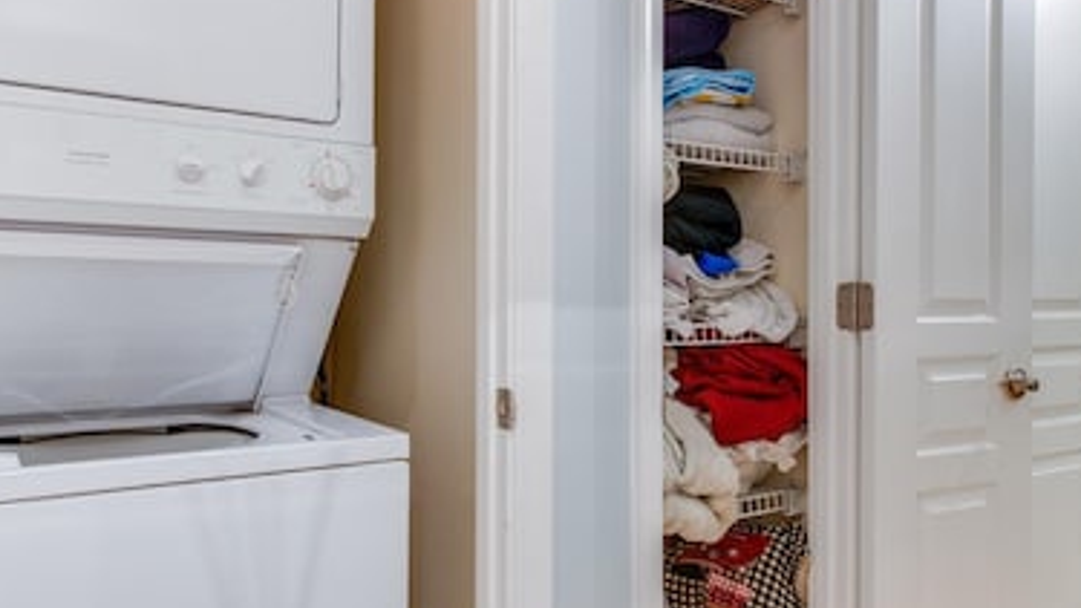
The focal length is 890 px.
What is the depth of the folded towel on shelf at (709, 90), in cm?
188.4
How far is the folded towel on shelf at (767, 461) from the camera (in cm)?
184.8
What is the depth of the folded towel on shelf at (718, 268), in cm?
188.3
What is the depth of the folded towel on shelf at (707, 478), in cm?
176.2
